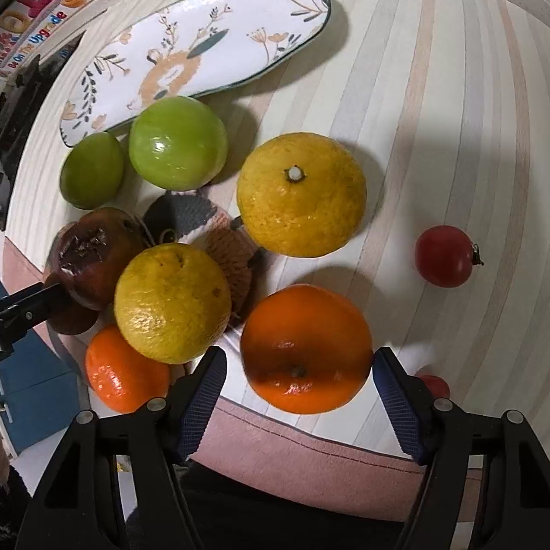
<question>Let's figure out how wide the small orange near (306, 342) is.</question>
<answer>about 5.4 cm</answer>
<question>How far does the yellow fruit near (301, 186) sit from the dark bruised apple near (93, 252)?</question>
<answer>about 11.9 cm</answer>
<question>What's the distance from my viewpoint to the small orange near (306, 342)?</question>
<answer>about 9.6 cm</answer>
